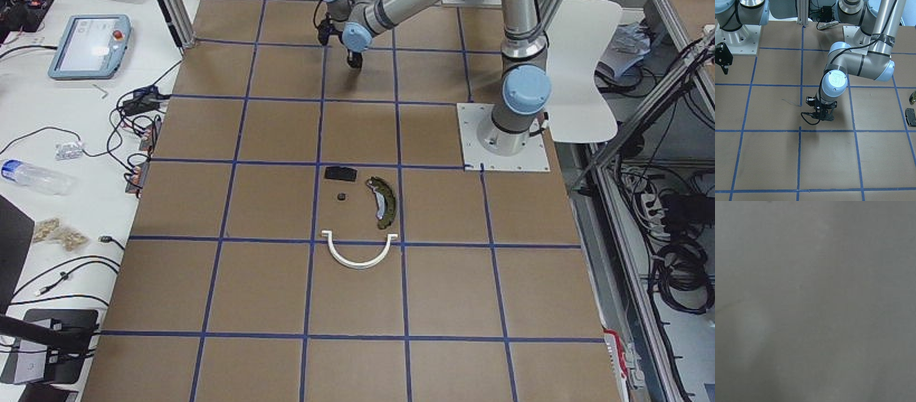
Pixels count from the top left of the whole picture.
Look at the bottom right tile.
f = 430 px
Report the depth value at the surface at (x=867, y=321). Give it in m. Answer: Around 0.140 m
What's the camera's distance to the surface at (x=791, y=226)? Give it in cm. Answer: Around 12.4 cm
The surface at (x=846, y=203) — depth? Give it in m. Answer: Around 0.124 m
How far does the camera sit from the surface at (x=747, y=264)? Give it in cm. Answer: Around 12.6 cm
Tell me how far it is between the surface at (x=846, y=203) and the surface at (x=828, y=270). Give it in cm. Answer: Around 2.0 cm
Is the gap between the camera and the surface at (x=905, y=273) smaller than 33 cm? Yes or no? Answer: Yes
